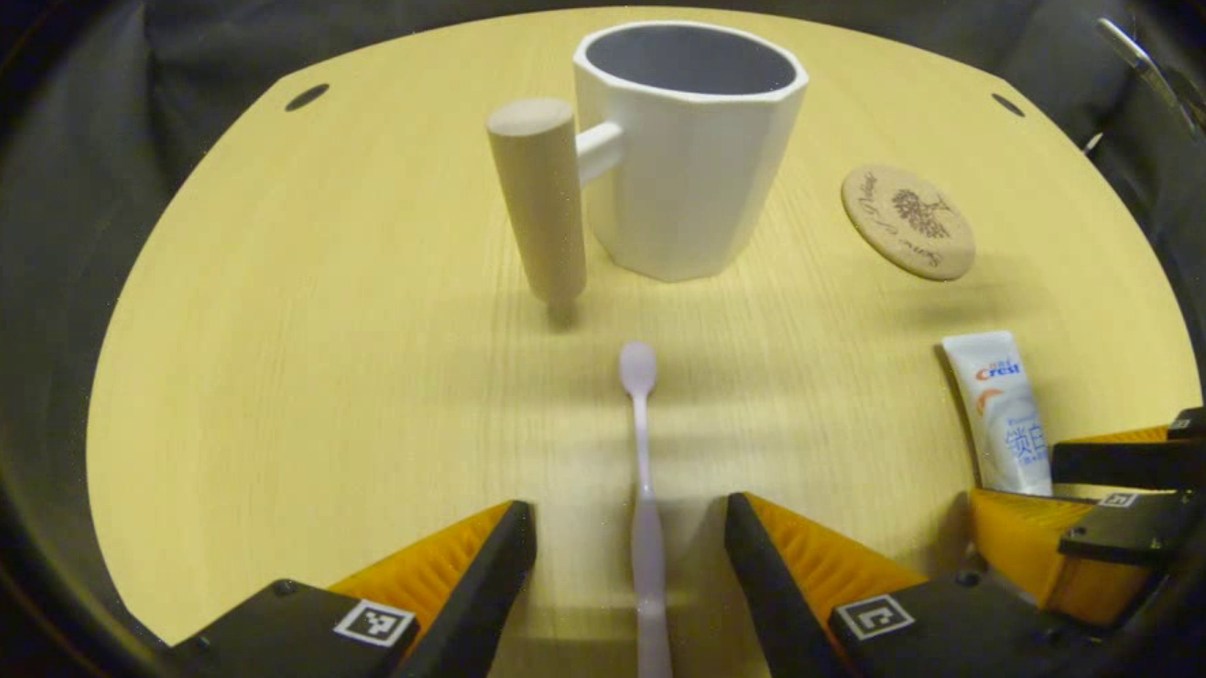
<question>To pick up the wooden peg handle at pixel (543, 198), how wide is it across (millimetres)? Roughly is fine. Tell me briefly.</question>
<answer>22 mm</answer>
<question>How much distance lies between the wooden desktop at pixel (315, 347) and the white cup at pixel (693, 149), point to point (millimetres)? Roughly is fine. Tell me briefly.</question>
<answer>Estimated: 214 mm.</answer>
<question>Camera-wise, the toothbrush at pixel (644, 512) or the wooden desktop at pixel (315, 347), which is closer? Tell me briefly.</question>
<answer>The toothbrush, by the look of it.</answer>
